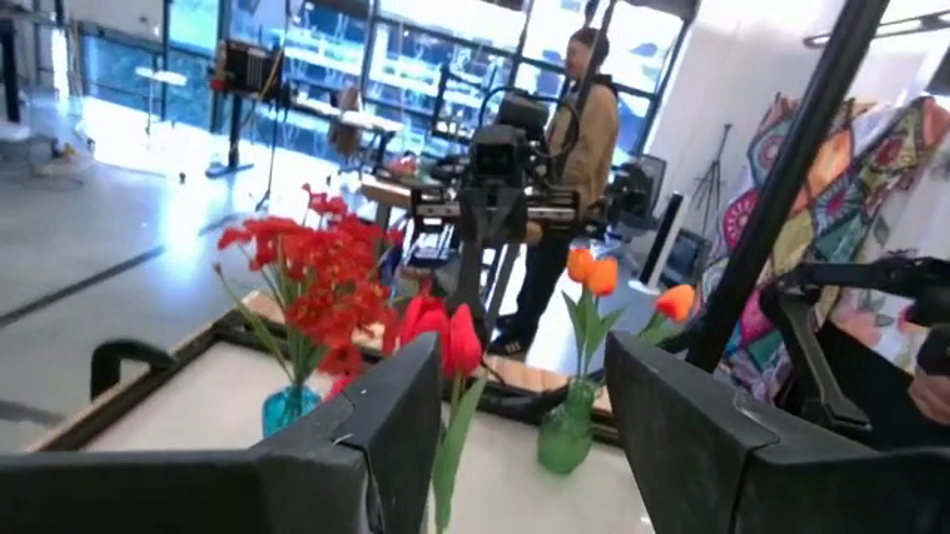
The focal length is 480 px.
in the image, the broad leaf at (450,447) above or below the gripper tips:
below
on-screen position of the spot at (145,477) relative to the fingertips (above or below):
below
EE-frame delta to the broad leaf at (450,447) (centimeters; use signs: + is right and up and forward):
-3.0, -16.1, 16.1
